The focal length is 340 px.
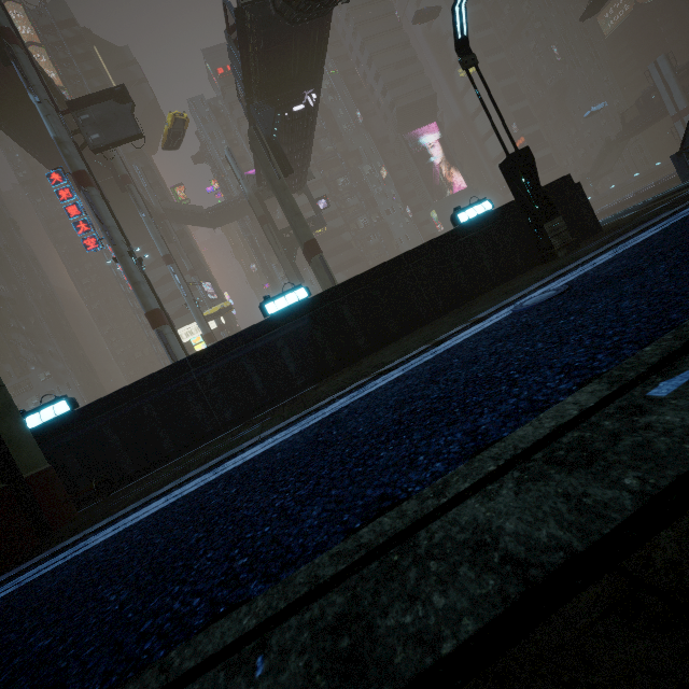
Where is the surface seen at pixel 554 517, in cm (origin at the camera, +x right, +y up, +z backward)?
(69, -57, -113)

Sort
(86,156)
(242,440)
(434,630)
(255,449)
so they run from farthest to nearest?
(86,156), (242,440), (255,449), (434,630)

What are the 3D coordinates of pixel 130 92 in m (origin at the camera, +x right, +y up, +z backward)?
(-38.67, 45.69, -62.34)

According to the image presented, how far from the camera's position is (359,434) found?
9.71 feet

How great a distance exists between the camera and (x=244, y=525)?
2273 millimetres

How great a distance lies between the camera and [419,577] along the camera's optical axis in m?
1.15

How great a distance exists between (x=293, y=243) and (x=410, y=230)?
3609cm

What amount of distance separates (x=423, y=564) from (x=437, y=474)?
568 millimetres

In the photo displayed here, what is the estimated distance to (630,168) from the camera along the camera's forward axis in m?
79.9

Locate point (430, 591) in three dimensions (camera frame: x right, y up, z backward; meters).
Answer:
(0.27, -0.78, -1.08)

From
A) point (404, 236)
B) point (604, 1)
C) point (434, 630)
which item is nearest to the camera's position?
point (434, 630)

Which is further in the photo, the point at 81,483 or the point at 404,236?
the point at 404,236

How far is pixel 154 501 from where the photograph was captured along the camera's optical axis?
4637mm

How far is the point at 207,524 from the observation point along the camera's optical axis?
8.70ft

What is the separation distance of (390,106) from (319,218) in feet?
136

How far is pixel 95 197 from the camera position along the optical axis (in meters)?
20.0

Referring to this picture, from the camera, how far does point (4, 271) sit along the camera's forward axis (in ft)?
184

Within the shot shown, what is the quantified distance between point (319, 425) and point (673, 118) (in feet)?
244

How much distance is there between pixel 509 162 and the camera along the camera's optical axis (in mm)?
9039

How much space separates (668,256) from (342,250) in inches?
2390

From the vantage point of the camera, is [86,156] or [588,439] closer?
[588,439]

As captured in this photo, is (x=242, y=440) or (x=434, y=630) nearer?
(x=434, y=630)

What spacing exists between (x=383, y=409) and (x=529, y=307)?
2.66 meters
